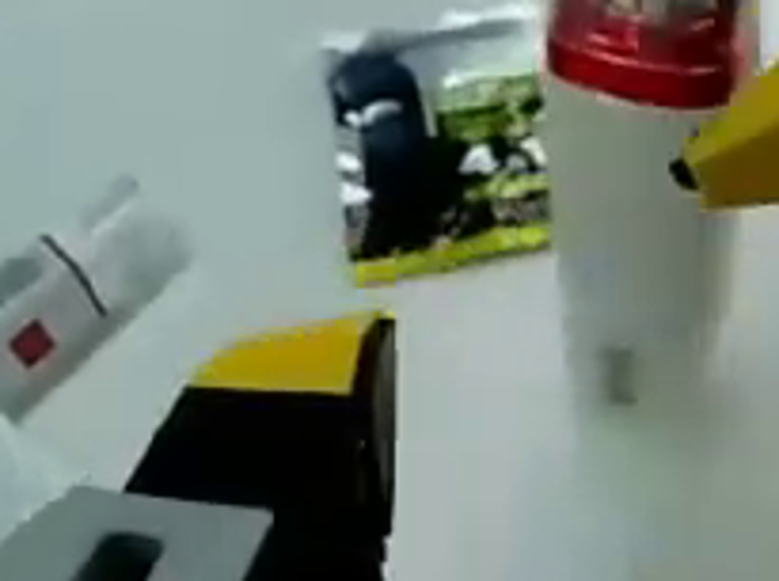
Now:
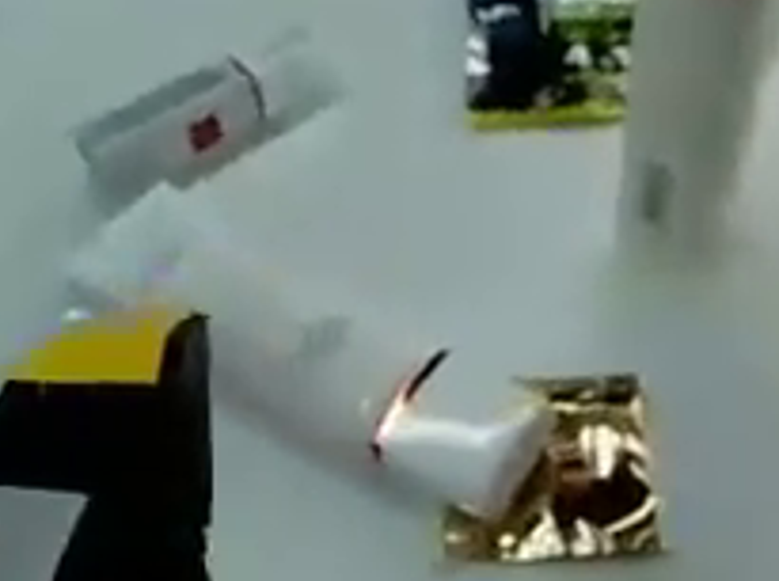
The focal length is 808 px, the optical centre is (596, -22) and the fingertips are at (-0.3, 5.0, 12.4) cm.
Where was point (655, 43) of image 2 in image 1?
[586, 158]
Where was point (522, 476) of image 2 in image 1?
out of view
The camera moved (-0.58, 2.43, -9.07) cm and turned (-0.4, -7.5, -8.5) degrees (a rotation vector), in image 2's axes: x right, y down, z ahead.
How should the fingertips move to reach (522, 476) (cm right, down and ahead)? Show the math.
Same point in image 1: out of view, so can't triangulate
Estimated depth ≈ 19.1 cm
Right of the camera ≈ -2.0 cm
Down from the camera ≈ 13.7 cm
Offset = (right, down, depth) - fingertips = (-2.0, 13.7, 19.1) - (-0.3, 5.0, 12.4) = (-1.7, 8.7, 6.7) cm
Between the fingers? no
